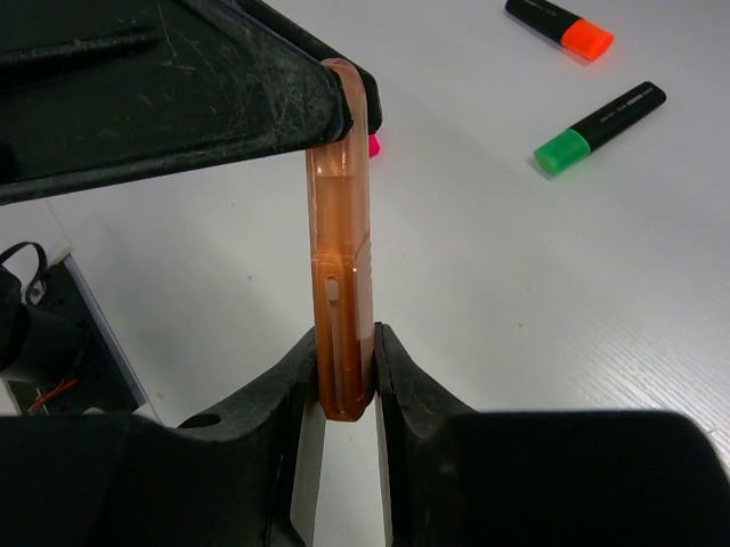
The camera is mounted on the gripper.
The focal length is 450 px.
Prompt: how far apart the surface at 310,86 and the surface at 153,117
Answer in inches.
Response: approximately 1.2 inches

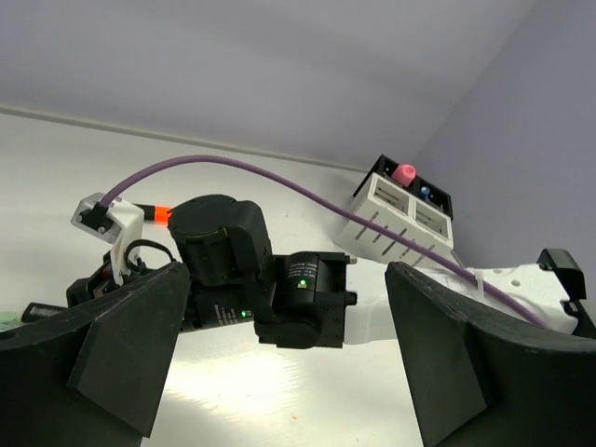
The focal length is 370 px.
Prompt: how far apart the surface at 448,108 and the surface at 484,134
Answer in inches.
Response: approximately 5.3 inches

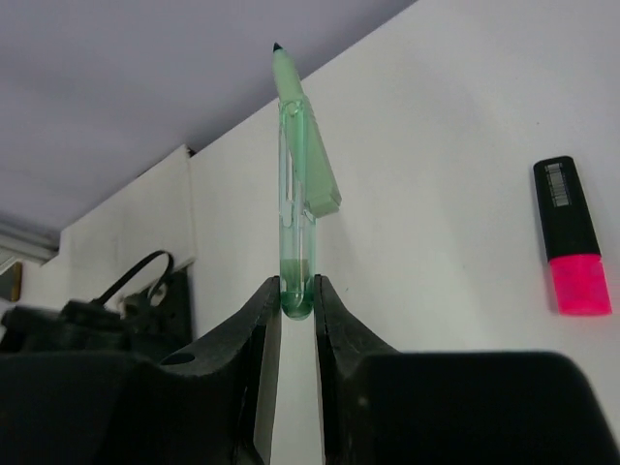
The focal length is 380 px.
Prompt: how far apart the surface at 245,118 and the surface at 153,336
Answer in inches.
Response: approximately 11.5 inches

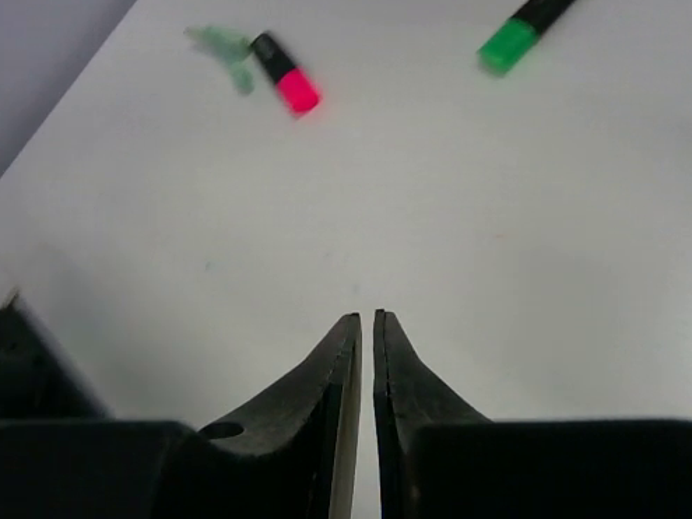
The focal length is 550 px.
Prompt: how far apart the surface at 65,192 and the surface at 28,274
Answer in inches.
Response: approximately 3.4 inches

